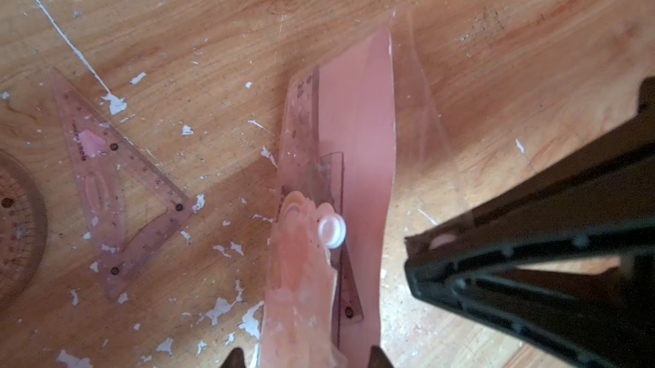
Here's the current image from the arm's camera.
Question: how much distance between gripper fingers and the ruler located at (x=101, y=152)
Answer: 0.159 m

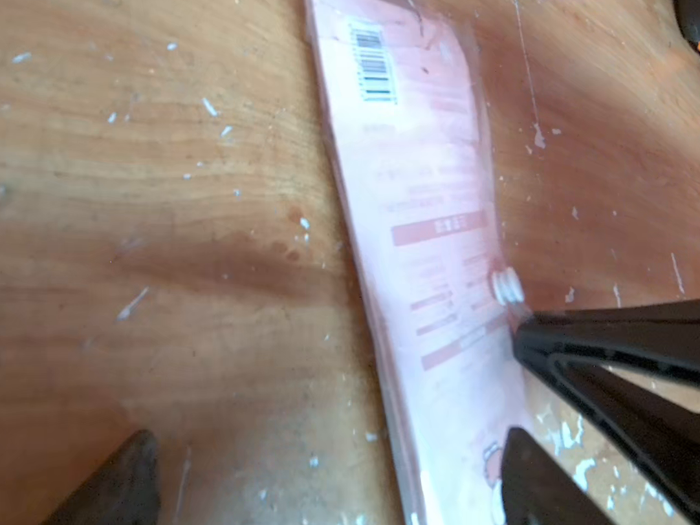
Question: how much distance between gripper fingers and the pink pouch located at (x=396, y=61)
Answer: 0.127 m

